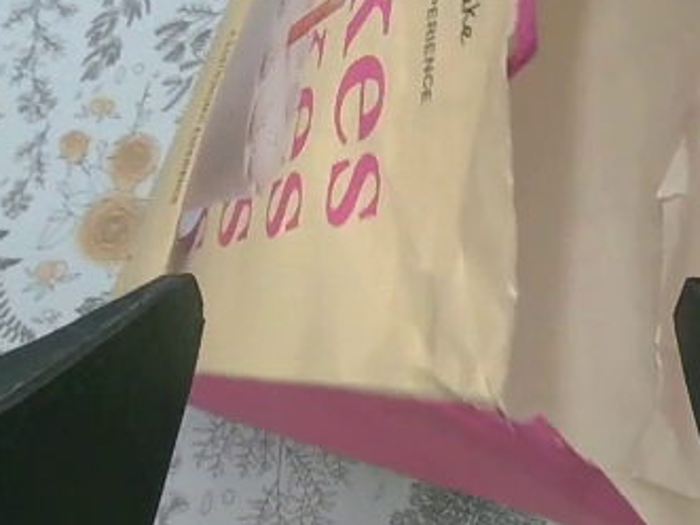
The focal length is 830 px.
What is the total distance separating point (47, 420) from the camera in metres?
0.100

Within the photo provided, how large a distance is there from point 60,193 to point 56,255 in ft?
0.116

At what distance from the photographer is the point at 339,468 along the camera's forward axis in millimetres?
417

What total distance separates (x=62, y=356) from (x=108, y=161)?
39.4 centimetres

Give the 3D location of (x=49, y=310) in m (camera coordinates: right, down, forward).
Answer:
(-0.160, 0.025, 0.470)

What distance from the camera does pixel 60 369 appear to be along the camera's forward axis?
4.10 inches

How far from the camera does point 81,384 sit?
108mm

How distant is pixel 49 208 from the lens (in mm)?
484

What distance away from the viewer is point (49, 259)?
0.477 metres

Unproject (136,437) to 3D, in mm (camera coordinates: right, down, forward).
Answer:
(-31, 25, 126)

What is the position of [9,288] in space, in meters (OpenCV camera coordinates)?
(-0.185, 0.013, 0.478)

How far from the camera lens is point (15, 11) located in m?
0.521

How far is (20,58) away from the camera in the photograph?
0.512m

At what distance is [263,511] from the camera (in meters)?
0.421
